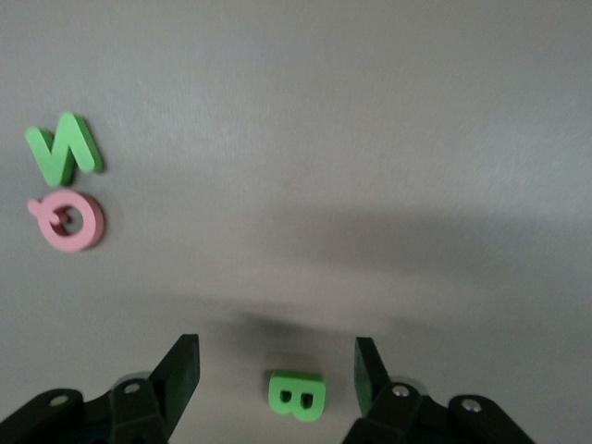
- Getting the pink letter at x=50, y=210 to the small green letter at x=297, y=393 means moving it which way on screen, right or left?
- Right.
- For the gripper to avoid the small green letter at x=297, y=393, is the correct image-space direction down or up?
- Up.
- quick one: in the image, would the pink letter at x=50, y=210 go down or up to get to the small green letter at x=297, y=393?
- Down.
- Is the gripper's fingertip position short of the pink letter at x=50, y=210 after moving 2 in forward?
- No.
